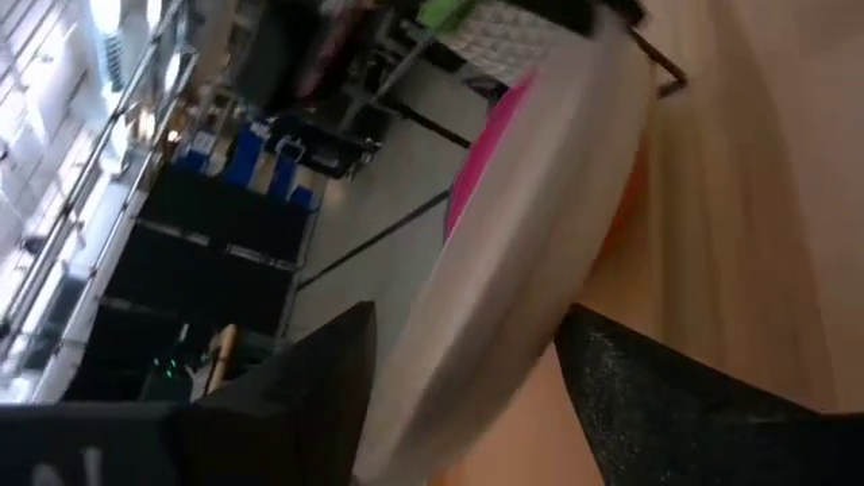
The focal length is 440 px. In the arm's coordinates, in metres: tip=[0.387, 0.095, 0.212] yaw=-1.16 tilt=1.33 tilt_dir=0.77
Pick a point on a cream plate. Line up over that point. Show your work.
Cream plate: at (520, 257)
Where the gripper would land: (856, 478)
Offset right in the image: about 0.023 m (measured in the arm's xy plane; from this camera angle, the point appears left of the landing spot)
Offset up in the image: about 0.002 m
Image right, in the arm's axes = (cos(yaw), sin(yaw)) = (cos(-1.16), sin(-1.16)) = (0.399, -0.917)
Image up, in the arm's axes = (-sin(yaw), cos(yaw)) = (0.917, 0.399)
Move = offset right * image right + offset up * image up = 0.023 * (0.399, -0.917) + 0.002 * (0.917, 0.399) = (0.011, -0.020) m
New position = tip + move = (0.387, 0.095) + (0.011, -0.020) = (0.398, 0.075) m
Length of the move = sqrt(0.011^2 + (-0.020)^2) = 0.023 m
Already lined up (within 0.02 m)? 0.023 >= 0.02, so no
